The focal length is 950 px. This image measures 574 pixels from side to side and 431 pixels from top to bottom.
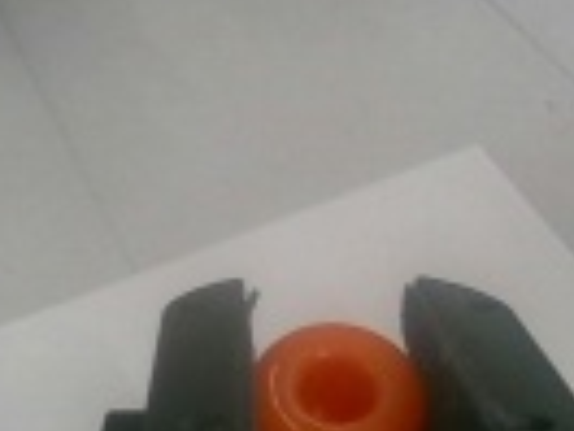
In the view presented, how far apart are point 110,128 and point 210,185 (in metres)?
0.026

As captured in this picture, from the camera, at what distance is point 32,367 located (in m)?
0.145

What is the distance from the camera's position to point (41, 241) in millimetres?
163

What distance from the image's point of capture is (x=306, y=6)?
205 millimetres

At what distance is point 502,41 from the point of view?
0.638 feet

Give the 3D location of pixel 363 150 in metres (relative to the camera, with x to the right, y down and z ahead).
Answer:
(0.014, -0.011, 0.175)

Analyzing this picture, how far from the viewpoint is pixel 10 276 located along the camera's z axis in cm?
15.9

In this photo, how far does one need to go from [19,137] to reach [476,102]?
0.087 m

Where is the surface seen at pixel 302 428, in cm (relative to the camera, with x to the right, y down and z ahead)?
(0.1, 1.8, 7.8)

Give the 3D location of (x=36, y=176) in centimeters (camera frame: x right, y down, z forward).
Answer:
(-4.6, -0.7, 17.4)

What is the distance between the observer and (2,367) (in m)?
0.145

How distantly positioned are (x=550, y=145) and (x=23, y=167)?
96 millimetres

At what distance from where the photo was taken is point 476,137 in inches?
6.95

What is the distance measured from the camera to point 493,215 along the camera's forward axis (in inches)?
6.42

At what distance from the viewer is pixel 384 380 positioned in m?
0.081
